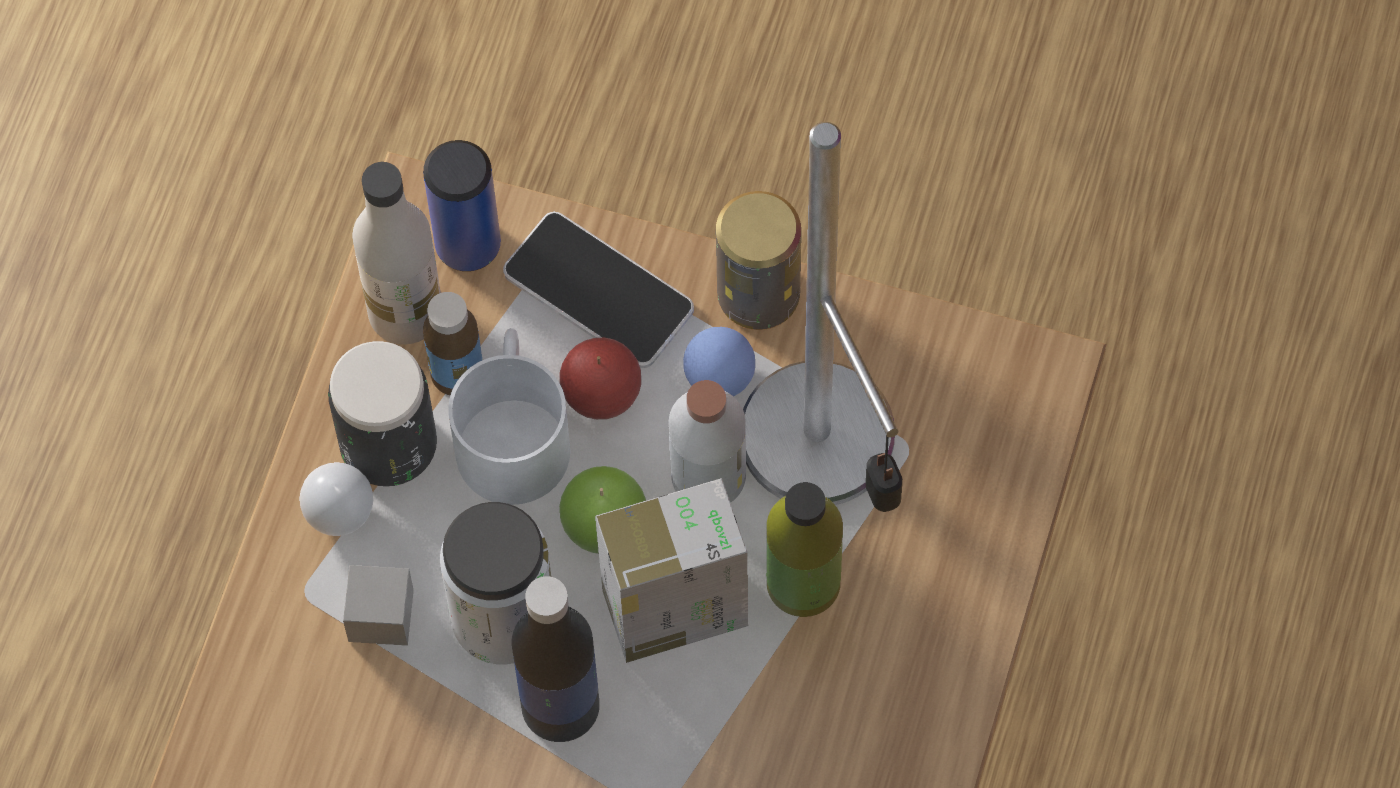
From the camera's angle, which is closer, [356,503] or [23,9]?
[356,503]

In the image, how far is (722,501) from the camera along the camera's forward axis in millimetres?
3172

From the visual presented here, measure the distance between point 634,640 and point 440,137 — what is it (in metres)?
1.041

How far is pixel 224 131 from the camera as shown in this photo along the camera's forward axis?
417.6 cm

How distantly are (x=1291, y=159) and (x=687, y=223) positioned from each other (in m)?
0.588

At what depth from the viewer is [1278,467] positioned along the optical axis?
401.7 cm

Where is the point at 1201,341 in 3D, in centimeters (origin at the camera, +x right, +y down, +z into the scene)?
(47.6, -5.0, 407.1)

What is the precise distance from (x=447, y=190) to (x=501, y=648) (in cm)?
35.7

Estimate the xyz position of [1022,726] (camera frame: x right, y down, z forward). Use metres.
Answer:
(0.295, 0.304, 3.917)

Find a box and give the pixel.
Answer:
(673, 570)

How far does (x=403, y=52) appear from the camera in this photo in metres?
4.208

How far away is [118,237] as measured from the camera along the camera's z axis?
413.1 centimetres

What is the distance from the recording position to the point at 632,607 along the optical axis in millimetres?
3184

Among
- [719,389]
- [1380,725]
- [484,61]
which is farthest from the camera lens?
[484,61]

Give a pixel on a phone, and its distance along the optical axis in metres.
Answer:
[598, 288], 3.406 metres

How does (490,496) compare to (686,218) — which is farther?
(686,218)

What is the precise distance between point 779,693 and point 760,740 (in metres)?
0.041

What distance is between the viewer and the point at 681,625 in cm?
325.0

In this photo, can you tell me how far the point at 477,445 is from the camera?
3.357 meters
